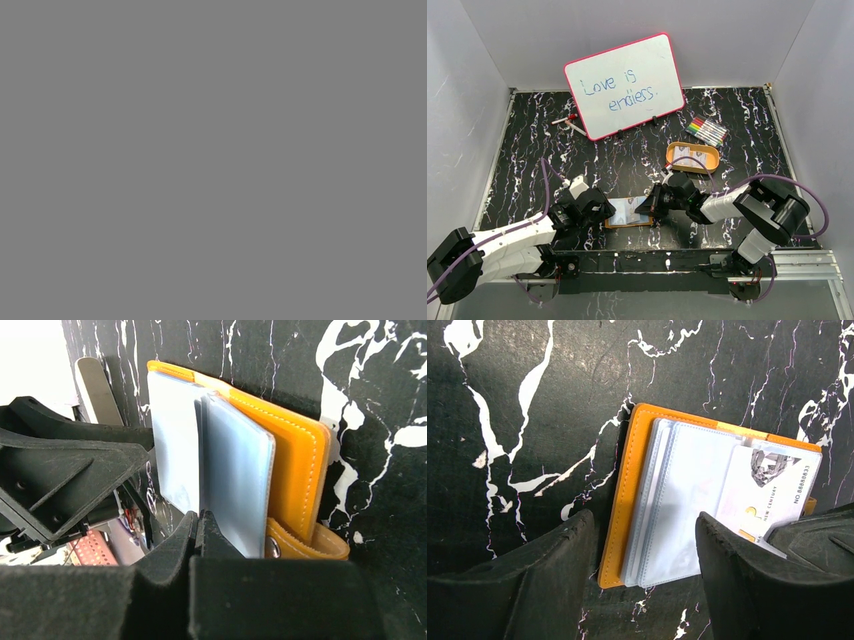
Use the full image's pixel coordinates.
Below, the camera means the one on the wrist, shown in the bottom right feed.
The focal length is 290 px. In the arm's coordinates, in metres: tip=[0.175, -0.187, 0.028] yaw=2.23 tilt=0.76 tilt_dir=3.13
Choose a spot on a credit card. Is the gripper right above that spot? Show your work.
Credit card: pixel (769, 493)
Where the gripper would land: (638, 513)
Gap right in the picture ≈ 0.085 m
Gap up in the picture ≈ 0.000 m
Picture right, in the arm's axes = (cos(yaw), sin(yaw)) = (cos(2.23), sin(2.23)) = (-0.612, 0.790)
Picture up, in the arm's axes = (-sin(yaw), cos(yaw)) = (-0.790, -0.612)
Move = gap right · picture right + gap up · picture up = 0.085 · (-0.612, 0.790) + 0.000 · (-0.790, -0.612) = (-0.052, 0.067) m
New position = tip + move = (0.175, -0.187) + (-0.052, 0.067) = (0.123, -0.120) m
Distance to move = √((-0.052)² + 0.067²) = 0.085 m
Lined up (within 0.02 m)? 0.085 ≥ 0.02, so no
